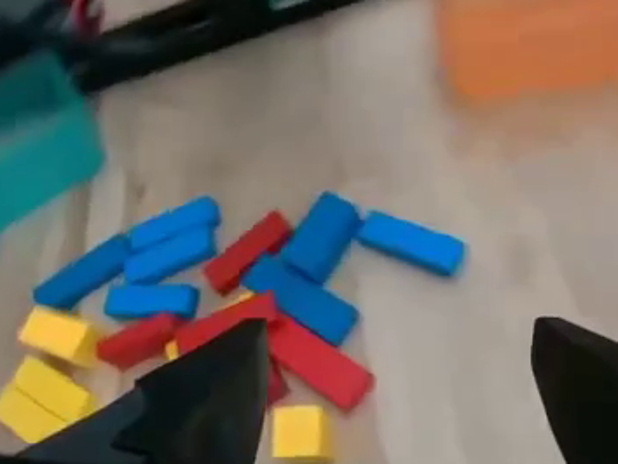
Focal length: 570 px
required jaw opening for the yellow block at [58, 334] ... 32 mm
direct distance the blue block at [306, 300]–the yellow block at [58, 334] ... 195 mm
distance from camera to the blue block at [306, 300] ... 400 mm
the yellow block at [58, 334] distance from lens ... 427 mm
